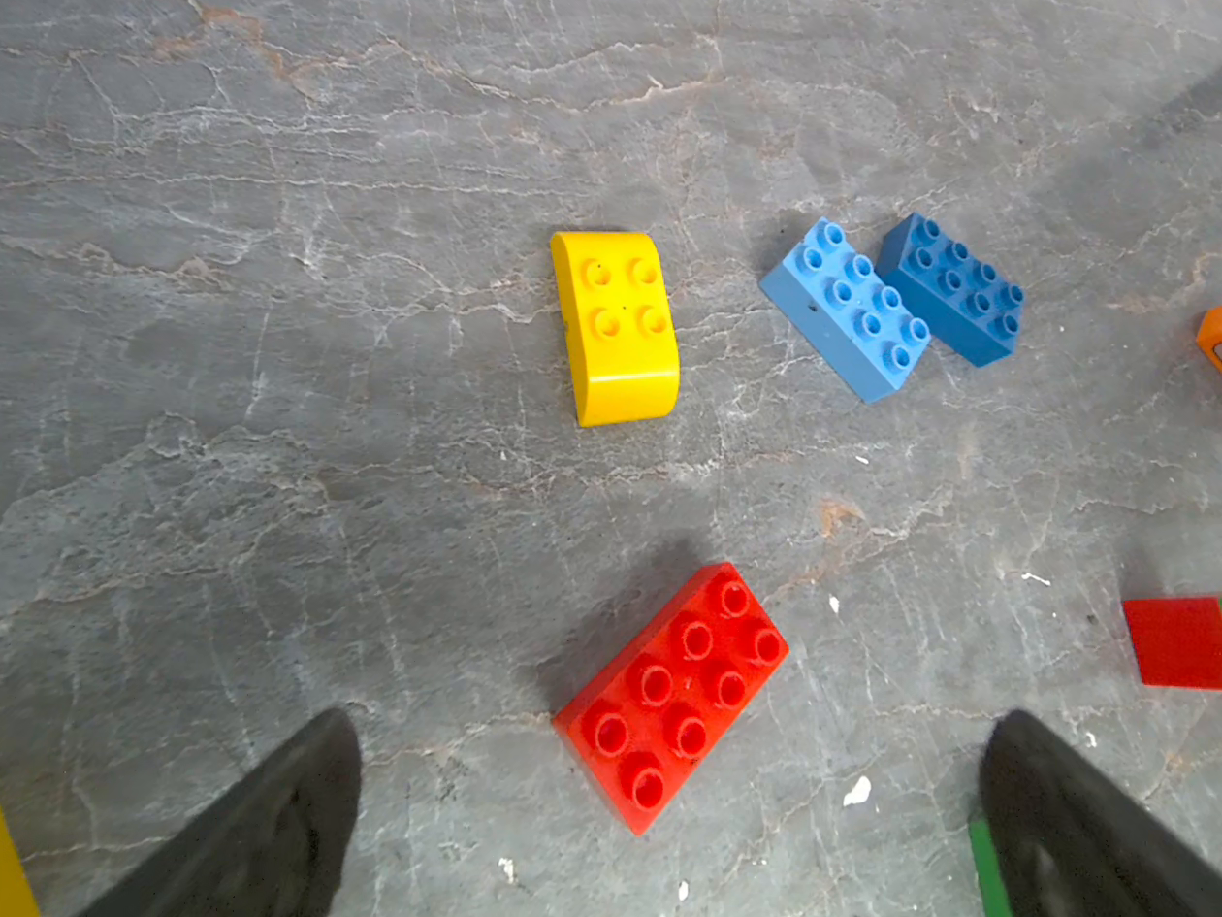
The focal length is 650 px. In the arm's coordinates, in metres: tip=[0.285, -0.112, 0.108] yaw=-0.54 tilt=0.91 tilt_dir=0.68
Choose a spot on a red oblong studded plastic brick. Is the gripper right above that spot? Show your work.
Red oblong studded plastic brick: pixel (666, 698)
Spot straight below the gripper: (529, 685)
Offset right in the image ≈ 0.033 m
Offset up in the image ≈ -0.002 m
Image right, in the arm's axes = (cos(yaw), sin(yaw)) = (cos(-0.54), sin(-0.54)) = (0.858, -0.514)
Image up, in the arm's axes = (-sin(yaw), cos(yaw)) = (0.514, 0.858)
Move = offset right × image right + offset up × image up = 0.033 × (0.858, -0.514) + (-0.002) × (0.514, 0.858) = (0.027, -0.019) m
Goal = tip + move = (0.285, -0.112) + (0.027, -0.019) = (0.312, -0.131) m
Distance to move = √(0.027² + (-0.019)²) = 0.033 m
Lined up (within 0.02 m)? 0.033 ≥ 0.02, so no
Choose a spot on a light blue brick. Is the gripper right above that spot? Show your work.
Light blue brick: pixel (848, 313)
Spot straight below the gripper: (529, 685)
Offset right in the image ≈ 0.108 m
Offset up in the image ≈ 0.119 m
Image right, in the arm's axes = (cos(yaw), sin(yaw)) = (cos(-0.54), sin(-0.54)) = (0.858, -0.514)
Image up, in the arm's axes = (-sin(yaw), cos(yaw)) = (0.514, 0.858)
Move = offset right × image right + offset up × image up = 0.108 × (0.858, -0.514) + 0.119 × (0.514, 0.858) = (0.154, 0.047) m
Goal = tip + move = (0.285, -0.112) + (0.154, 0.047) = (0.439, -0.065) m
Distance to move = √(0.154² + 0.047²) = 0.161 m
Lined up (within 0.02 m)? 0.161 ≥ 0.02, so no
